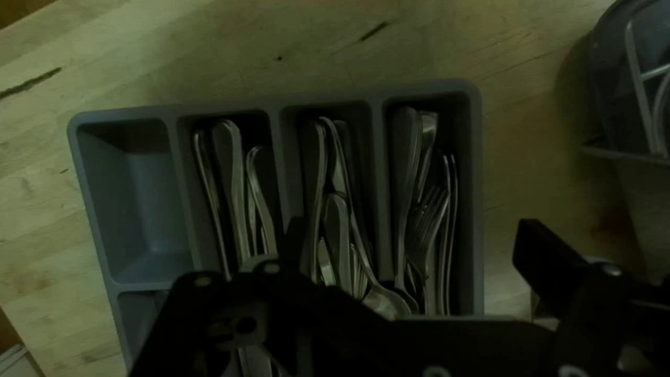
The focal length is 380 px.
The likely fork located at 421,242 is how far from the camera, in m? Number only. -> 0.263
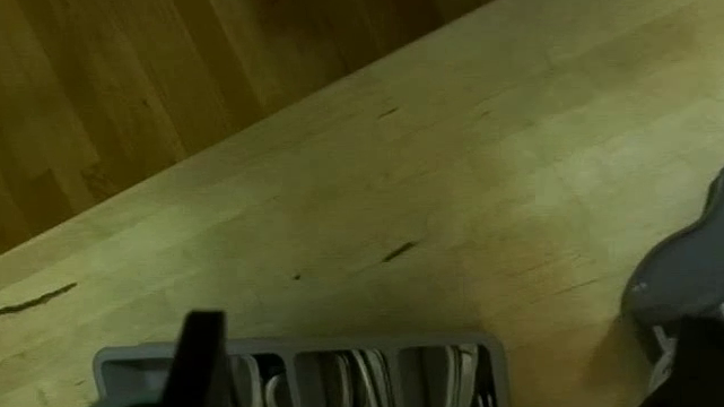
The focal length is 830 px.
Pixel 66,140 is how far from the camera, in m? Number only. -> 1.553
